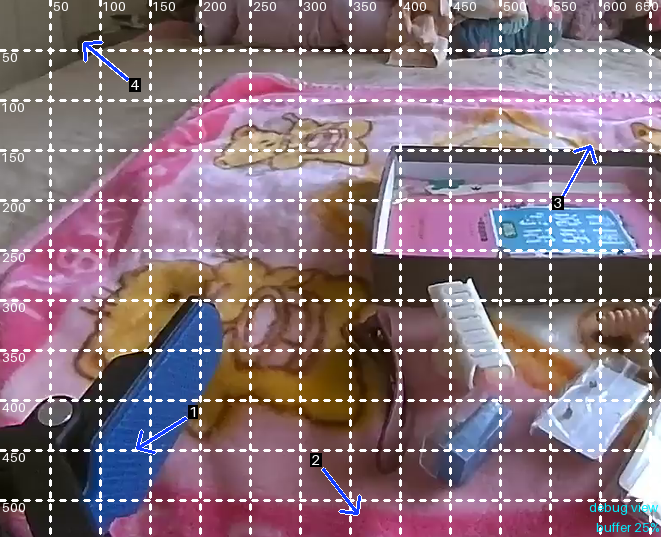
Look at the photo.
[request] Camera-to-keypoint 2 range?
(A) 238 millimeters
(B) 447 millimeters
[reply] A
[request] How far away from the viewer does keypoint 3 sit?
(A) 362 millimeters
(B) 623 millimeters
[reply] B
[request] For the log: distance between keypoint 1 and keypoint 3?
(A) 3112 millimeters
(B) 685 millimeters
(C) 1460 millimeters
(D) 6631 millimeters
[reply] B
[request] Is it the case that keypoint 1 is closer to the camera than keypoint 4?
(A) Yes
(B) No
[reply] A
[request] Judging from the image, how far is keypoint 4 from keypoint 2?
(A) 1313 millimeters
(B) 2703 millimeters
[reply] B
